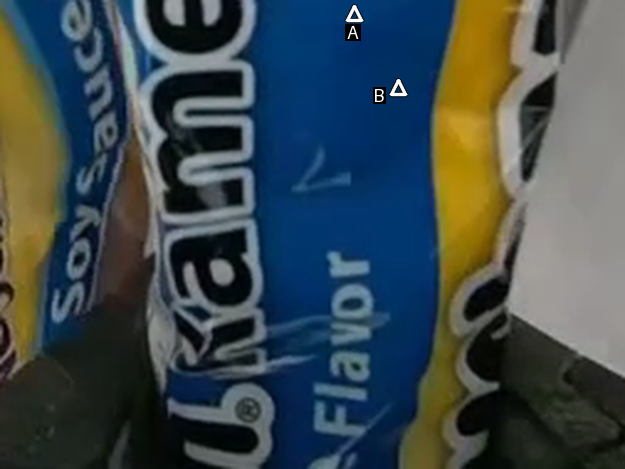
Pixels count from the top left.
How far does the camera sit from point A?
roughly 58 millimetres
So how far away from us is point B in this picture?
roughly 61 millimetres
